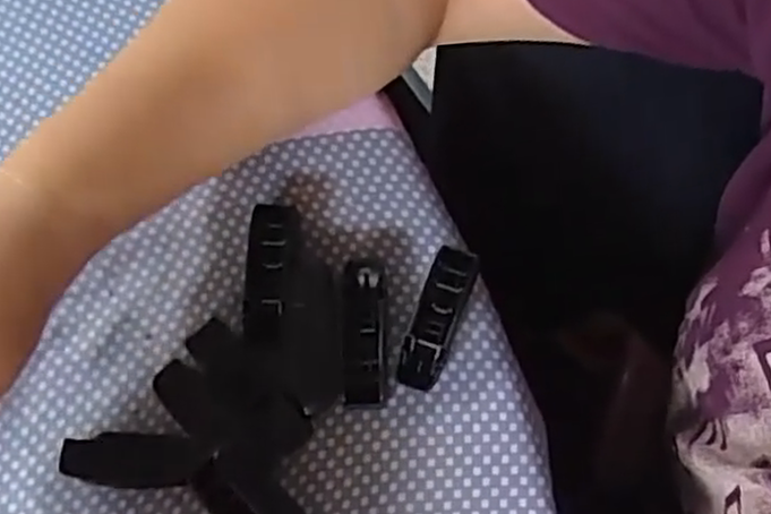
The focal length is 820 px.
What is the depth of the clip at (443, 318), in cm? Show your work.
Edge pixels: (463, 249), (410, 388)
True span ~ 5.6 cm
Span in pixels = sqrt((463 - 410)**2 + (388 - 249)**2) = 149 px
Distance from the camera = focal length * true span / span in pixels = 820 * 5.6 / 149 = 30.8 cm
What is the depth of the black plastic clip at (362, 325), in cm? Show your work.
Edge pixels: (364, 260), (366, 407)
True span ~ 5.5 cm
Span in pixels = sqrt((366 - 364)**2 + (407 - 260)**2) = 147 px
Distance from the camera = focal length * true span / span in pixels = 820 * 5.5 / 147 = 30.7 cm
